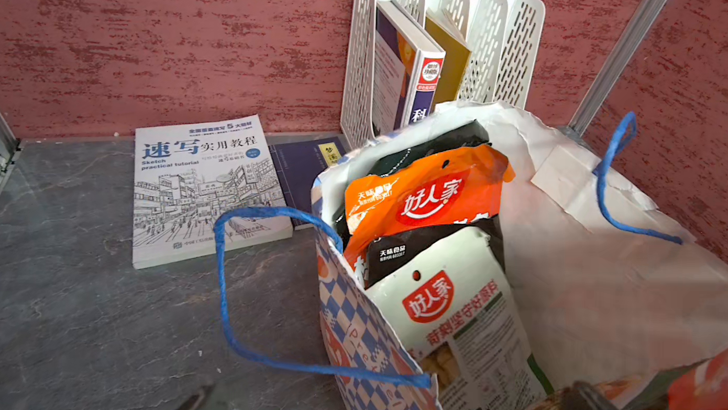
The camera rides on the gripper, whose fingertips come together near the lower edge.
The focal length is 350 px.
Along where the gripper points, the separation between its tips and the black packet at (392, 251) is 18 cm.
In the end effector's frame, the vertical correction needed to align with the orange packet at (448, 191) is 5 cm down.
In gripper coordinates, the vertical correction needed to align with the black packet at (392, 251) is 8 cm down.
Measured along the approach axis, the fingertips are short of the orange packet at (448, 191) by 23 cm.
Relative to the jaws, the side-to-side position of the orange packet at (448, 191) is 5 cm to the right.
